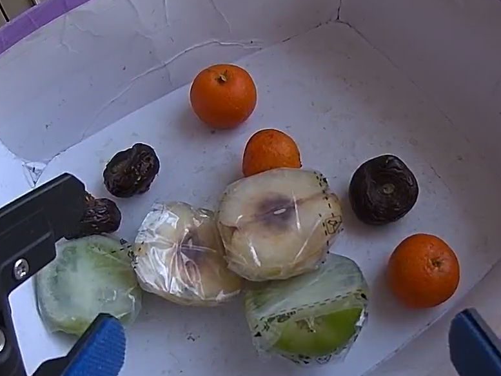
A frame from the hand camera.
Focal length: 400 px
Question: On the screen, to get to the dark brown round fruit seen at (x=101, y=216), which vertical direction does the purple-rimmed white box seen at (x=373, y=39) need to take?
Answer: Down

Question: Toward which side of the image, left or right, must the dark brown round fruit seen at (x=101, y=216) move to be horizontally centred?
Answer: Right

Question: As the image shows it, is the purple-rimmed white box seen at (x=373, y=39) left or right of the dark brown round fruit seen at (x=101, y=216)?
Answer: Right

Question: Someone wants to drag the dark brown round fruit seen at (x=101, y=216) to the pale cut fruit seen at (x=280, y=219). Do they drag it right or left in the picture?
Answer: Right

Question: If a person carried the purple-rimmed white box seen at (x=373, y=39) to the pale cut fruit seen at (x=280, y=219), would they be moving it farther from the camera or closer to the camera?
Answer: Closer

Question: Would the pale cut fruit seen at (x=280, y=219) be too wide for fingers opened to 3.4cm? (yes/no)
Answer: Yes

